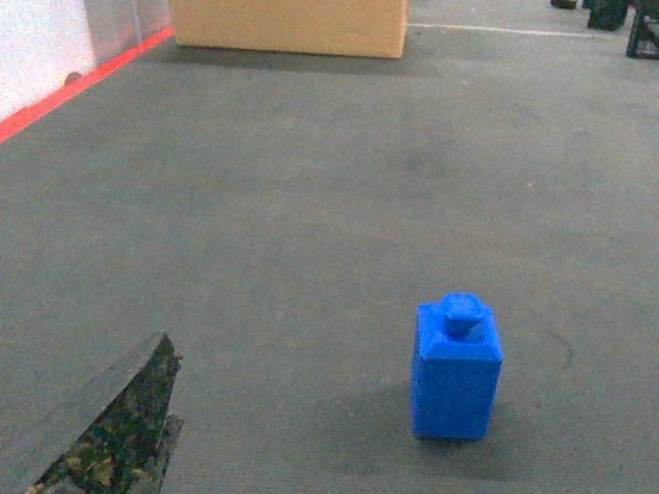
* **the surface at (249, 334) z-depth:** 434 mm
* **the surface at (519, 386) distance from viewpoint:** 382 mm
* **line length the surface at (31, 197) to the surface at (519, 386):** 527 mm
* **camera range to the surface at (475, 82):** 992 mm
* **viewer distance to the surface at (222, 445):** 353 mm
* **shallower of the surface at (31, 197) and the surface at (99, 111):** the surface at (31, 197)
